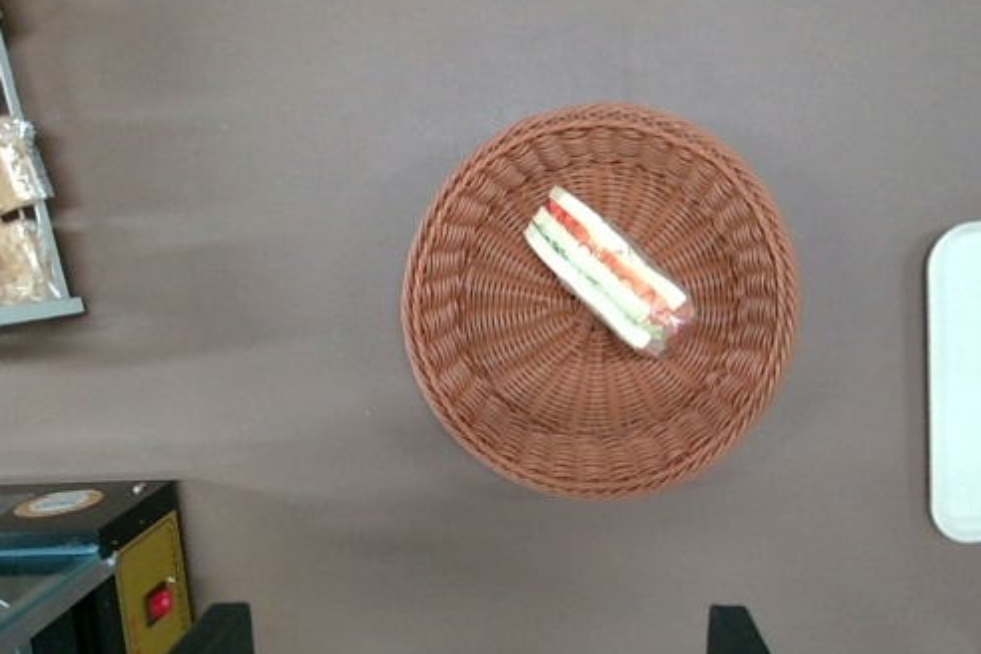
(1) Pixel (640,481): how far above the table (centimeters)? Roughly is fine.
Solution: about 5 cm
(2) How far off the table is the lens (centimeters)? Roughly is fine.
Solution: about 63 cm
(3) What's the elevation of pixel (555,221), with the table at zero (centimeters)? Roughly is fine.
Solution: about 5 cm
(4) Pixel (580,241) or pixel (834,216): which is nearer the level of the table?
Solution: pixel (834,216)
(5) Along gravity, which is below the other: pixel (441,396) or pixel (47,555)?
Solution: pixel (441,396)
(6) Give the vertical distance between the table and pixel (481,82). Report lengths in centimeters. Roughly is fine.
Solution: about 0 cm
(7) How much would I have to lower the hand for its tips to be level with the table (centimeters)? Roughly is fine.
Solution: about 48 cm
